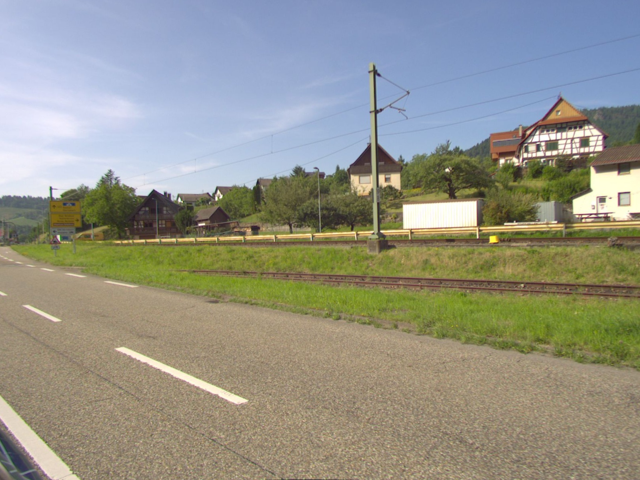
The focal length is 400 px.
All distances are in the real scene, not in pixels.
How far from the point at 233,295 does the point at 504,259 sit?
28.7ft

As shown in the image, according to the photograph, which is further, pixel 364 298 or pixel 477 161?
pixel 477 161

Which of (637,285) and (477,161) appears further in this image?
(477,161)

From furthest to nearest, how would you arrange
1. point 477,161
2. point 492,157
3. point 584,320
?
point 492,157
point 477,161
point 584,320

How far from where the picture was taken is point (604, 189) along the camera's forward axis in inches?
1471

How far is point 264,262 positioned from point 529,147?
58.1 metres

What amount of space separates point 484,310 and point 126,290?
1096 centimetres

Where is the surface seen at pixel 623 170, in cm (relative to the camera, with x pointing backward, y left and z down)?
(-3632, -2725, -609)

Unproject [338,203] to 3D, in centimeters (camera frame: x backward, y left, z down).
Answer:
(-4157, -193, -365)

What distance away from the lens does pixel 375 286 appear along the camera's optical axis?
12.2 meters

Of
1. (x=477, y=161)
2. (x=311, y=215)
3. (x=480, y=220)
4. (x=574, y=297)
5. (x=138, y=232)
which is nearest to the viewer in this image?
(x=574, y=297)

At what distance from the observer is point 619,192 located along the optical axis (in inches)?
1442

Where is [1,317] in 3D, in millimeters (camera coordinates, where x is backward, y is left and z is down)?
(-8381, 6806, 1600)

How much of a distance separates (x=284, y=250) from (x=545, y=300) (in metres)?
13.2

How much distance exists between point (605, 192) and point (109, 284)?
41.3 m

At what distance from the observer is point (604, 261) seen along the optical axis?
1140 cm

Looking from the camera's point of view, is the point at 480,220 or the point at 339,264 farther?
the point at 480,220

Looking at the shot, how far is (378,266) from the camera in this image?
15.6m

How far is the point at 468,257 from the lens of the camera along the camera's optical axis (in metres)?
13.9

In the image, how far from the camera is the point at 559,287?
10.5 meters

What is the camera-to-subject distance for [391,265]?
1534 cm

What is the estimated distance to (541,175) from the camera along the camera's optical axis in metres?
55.8

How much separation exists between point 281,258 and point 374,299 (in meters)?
10.1
